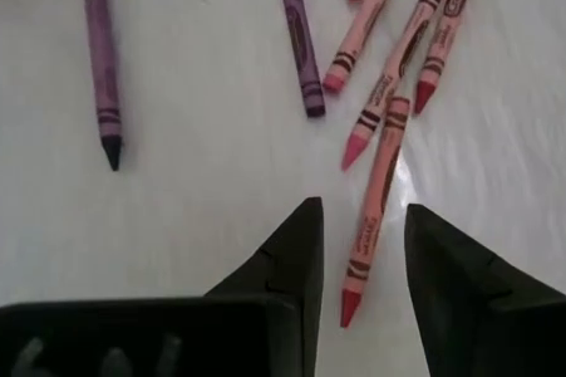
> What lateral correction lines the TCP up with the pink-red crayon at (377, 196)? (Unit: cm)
right 0.9
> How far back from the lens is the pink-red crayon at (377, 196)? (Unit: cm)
16.0
